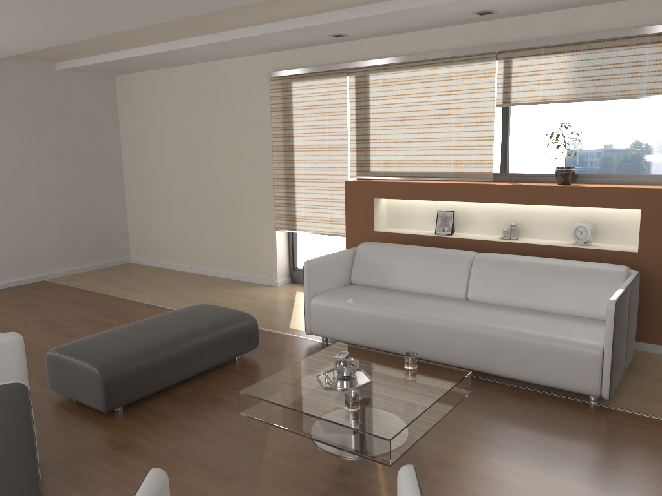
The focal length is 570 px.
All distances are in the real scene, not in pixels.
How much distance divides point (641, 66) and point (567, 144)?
31.6 inches

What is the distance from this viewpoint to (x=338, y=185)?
572 centimetres

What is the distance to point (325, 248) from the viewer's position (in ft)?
20.6

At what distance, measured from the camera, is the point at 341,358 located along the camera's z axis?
3325 mm

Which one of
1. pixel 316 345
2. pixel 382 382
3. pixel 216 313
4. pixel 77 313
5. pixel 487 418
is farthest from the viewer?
pixel 77 313

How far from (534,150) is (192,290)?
12.4 feet

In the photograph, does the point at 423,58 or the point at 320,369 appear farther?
the point at 423,58

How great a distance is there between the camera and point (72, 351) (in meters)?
3.50

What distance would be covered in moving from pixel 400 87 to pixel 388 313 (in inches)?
86.6

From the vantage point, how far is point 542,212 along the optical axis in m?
4.76

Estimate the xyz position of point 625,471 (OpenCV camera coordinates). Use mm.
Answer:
(1391, 1055, 2709)

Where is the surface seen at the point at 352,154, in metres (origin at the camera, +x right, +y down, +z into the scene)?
(0.21, -0.91, 5.56)

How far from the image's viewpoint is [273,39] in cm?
525

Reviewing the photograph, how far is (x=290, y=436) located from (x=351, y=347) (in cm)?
71

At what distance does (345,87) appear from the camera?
5490 mm

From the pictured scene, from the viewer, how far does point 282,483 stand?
2.67 m

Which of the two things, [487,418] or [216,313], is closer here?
[487,418]

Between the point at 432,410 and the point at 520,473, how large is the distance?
0.50m

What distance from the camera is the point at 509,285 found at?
414 cm

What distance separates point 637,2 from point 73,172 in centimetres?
629

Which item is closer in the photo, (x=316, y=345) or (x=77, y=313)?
(x=316, y=345)

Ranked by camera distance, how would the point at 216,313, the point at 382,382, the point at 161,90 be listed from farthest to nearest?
the point at 161,90 > the point at 216,313 > the point at 382,382

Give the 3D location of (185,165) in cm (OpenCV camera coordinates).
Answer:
(-178, -102, 702)
